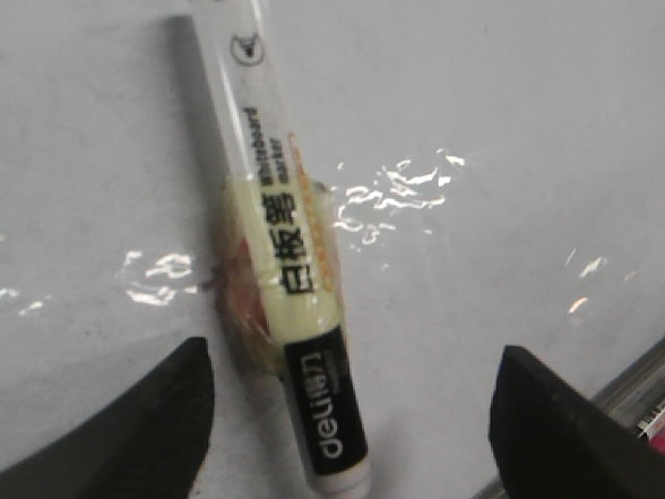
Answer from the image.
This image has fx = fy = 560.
move needed by the fingertips to reach the marker near <279, 235>, gripper frame
In centimetres, please. Left: 1.5cm, up: 2.9cm and forward: 1.0cm.
